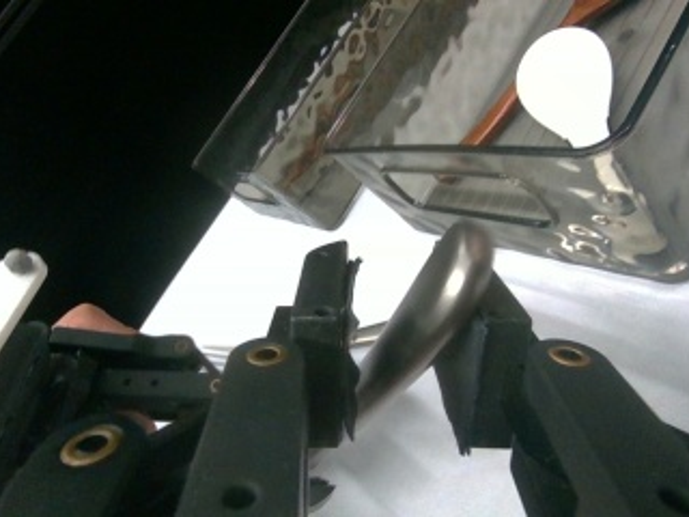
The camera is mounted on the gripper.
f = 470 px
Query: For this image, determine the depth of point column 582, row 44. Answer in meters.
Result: 0.223 m
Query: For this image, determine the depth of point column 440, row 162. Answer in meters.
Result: 0.175 m
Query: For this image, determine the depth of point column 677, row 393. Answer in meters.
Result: 0.145 m
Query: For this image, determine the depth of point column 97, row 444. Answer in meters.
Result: 0.059 m
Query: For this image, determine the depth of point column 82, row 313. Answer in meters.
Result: 0.196 m
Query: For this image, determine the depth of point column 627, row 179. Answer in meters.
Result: 0.127 m
